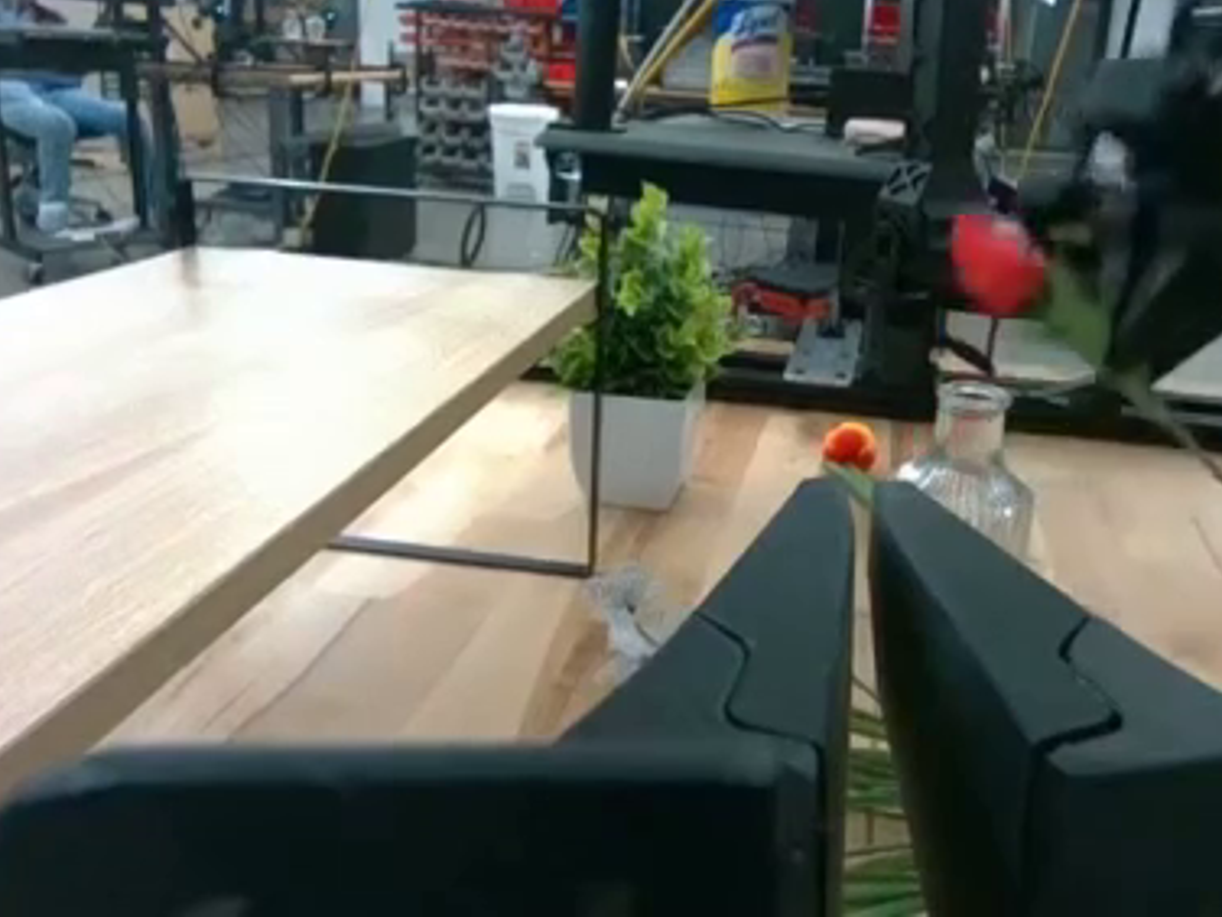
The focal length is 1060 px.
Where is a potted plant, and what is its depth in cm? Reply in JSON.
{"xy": [667, 333], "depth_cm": 59.3}
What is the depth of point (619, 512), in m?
0.617
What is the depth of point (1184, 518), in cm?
65.2
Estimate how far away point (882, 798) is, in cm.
38.2
